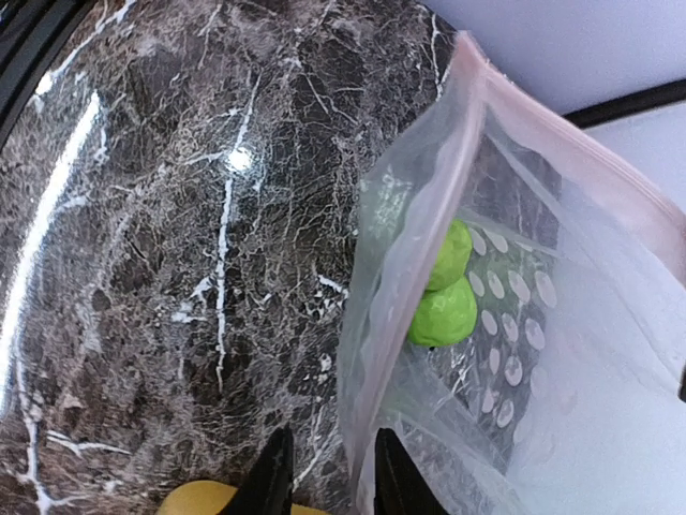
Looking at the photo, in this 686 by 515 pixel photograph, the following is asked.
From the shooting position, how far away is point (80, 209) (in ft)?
0.767

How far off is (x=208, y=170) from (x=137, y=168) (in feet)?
0.194

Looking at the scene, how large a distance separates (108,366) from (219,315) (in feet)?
0.327

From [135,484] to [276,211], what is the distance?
26.7 centimetres

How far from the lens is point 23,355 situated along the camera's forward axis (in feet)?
0.668

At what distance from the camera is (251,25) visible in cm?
30.7

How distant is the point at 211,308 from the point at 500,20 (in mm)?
564

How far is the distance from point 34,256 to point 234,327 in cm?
17.3

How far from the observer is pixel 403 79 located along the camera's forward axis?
39.5 centimetres

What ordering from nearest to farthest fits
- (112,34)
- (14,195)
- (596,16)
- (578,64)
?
(14,195)
(112,34)
(596,16)
(578,64)

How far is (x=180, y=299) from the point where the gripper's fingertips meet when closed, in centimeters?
21.4

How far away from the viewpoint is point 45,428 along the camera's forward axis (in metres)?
0.206

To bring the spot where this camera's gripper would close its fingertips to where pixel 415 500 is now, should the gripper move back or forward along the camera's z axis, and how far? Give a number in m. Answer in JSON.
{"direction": "back", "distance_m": 0.033}

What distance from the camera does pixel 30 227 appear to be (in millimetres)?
213

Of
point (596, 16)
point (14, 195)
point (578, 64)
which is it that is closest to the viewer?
point (14, 195)

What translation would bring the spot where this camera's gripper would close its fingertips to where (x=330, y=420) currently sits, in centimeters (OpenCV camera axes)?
(-0.3, 10.2, 23.3)

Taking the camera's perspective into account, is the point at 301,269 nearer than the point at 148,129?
No

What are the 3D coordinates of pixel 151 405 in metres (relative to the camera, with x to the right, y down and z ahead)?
(-0.144, 0.116, 0.252)

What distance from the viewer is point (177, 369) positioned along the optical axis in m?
0.264

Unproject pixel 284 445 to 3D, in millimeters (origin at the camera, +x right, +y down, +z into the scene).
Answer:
(-12, 47, 83)

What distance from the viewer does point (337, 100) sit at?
1.143 ft

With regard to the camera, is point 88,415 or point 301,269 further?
point 301,269

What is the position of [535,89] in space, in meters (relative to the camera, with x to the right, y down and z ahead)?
(0.373, -0.310, 0.559)

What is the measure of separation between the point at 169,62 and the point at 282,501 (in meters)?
0.328

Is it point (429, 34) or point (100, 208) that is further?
point (429, 34)

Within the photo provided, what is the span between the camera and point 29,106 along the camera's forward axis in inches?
8.25

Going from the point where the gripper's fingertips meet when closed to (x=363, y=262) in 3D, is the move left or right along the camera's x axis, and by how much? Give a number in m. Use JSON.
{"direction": "right", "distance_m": 0.029}
